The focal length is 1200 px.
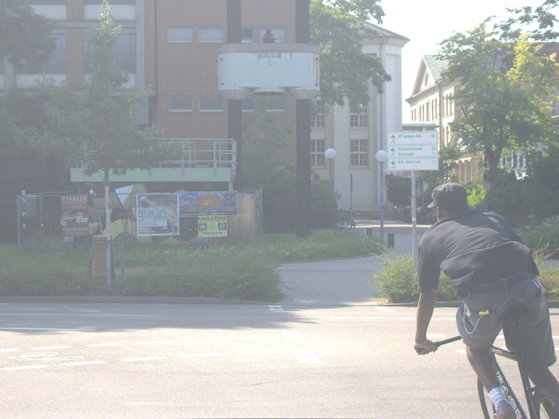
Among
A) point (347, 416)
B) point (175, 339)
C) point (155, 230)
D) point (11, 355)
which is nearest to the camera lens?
point (347, 416)

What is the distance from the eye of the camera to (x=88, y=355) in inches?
549

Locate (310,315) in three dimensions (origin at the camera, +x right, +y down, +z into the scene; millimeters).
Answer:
(539, 1813, 20690)

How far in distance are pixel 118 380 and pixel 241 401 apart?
196 centimetres

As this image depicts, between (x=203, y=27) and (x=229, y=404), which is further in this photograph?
(x=203, y=27)

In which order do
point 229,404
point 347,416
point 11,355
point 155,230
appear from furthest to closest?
1. point 155,230
2. point 11,355
3. point 229,404
4. point 347,416

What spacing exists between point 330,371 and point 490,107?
5002 centimetres

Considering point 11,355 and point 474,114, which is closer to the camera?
point 11,355

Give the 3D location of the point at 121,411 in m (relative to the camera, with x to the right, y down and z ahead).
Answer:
(-1.29, 1.65, 9.81)

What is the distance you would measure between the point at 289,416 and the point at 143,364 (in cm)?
418

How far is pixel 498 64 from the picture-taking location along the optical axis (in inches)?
2324

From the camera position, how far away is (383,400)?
10281mm

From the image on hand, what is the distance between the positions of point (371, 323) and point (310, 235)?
23.2 metres

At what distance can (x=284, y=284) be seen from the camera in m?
24.3

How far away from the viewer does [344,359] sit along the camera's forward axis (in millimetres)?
13529

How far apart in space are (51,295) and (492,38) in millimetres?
41874

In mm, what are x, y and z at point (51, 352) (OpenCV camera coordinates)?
(-2751, 1713, 14414)

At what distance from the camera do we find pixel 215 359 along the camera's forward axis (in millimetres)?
13632

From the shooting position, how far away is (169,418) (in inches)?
364

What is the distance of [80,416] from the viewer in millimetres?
9455

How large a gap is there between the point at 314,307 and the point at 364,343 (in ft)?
23.0

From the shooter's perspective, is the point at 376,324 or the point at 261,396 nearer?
the point at 261,396

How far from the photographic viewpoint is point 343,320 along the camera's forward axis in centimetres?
1954
